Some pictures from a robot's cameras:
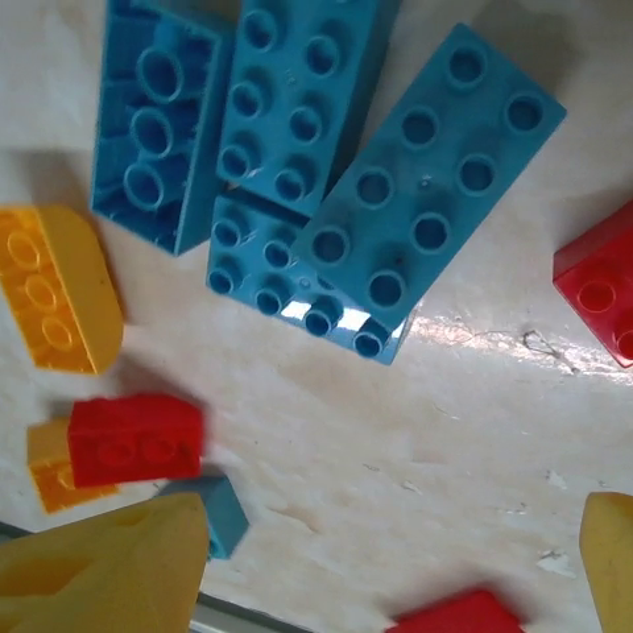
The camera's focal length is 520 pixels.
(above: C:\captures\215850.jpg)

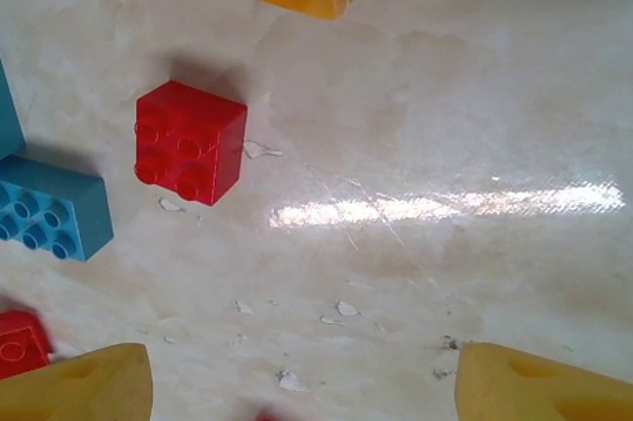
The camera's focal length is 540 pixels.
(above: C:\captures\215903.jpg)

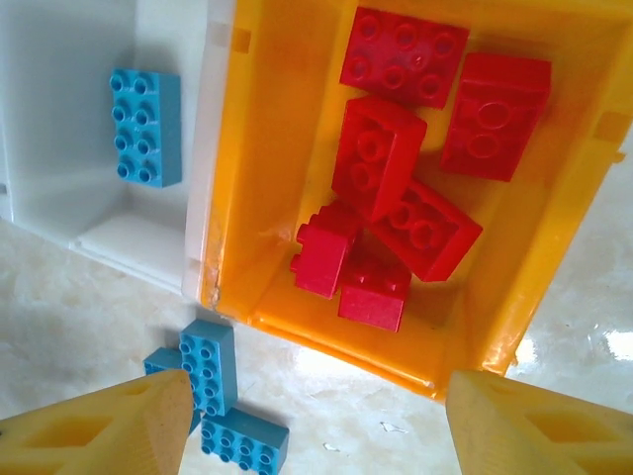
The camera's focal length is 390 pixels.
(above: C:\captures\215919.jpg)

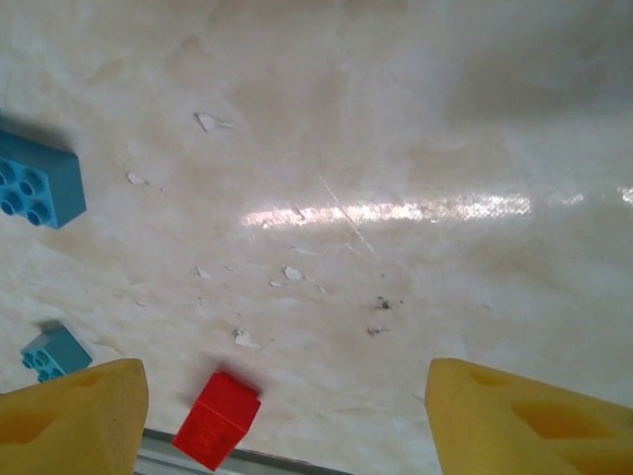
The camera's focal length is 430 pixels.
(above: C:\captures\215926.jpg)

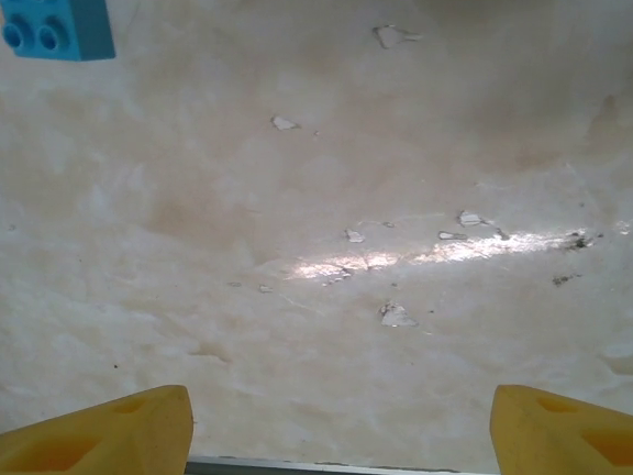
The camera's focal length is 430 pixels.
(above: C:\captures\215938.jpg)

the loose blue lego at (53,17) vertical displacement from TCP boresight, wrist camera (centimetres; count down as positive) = -7.9
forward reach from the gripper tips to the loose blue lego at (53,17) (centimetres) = 10.9
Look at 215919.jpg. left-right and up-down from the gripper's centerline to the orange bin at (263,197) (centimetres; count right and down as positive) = -2.3, -1.6
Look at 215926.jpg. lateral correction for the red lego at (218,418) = left
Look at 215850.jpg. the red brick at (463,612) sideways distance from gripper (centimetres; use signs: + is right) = 3.0
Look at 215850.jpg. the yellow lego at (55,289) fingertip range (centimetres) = 15.4
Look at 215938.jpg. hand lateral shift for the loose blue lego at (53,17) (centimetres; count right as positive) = -10.5
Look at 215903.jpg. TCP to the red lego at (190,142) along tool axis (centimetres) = 9.2
